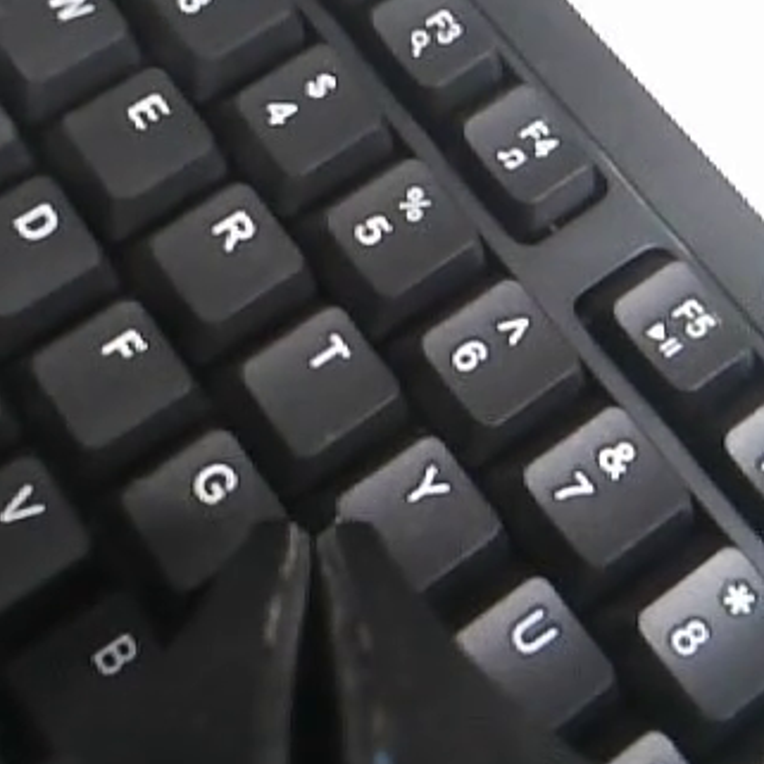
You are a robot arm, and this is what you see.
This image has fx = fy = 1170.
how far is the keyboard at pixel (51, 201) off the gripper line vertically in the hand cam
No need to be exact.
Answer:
Up by 0.04 metres.
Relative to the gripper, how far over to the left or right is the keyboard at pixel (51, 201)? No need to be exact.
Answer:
Left by 0.03 metres.
